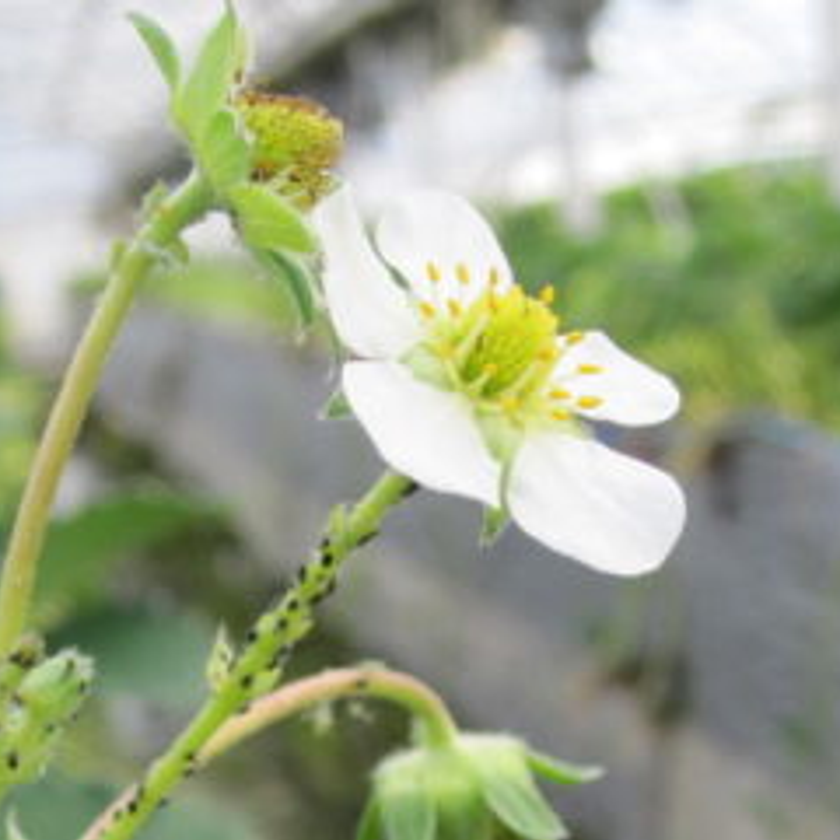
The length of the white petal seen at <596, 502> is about 0.6 inches.
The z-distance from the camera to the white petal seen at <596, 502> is 9.2 inches.
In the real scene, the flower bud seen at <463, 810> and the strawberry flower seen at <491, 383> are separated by 1.5 inches, point to point.
